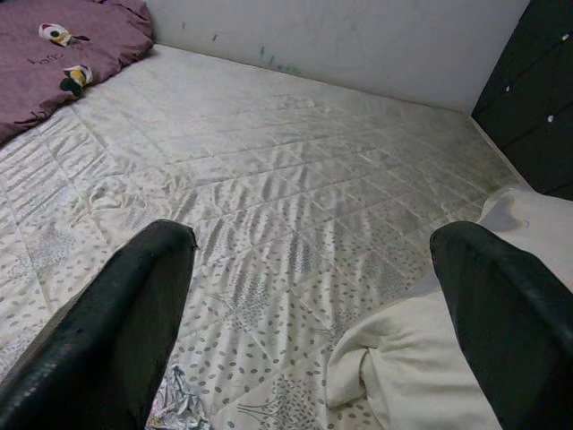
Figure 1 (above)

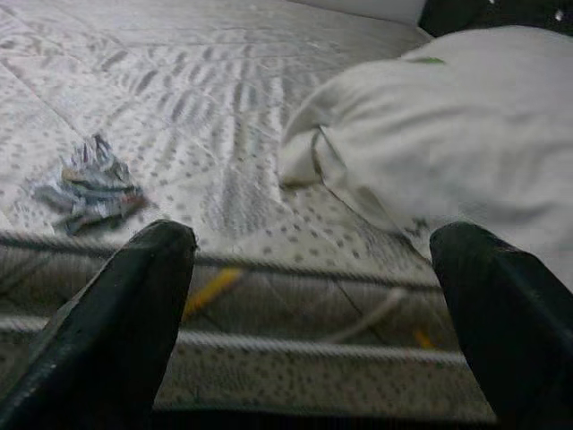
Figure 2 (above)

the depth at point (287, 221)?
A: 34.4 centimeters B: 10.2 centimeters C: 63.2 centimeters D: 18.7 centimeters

A

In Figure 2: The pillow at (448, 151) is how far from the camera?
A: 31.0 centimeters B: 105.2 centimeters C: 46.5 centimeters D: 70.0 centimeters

A

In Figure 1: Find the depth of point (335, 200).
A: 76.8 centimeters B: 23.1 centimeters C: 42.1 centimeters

A

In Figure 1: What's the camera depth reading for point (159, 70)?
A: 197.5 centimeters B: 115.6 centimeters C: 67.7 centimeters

B

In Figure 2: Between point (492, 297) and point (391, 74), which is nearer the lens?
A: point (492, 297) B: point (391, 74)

A

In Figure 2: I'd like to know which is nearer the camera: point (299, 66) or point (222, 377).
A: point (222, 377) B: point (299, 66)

A

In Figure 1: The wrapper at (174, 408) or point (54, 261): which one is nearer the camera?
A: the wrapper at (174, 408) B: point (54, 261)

A

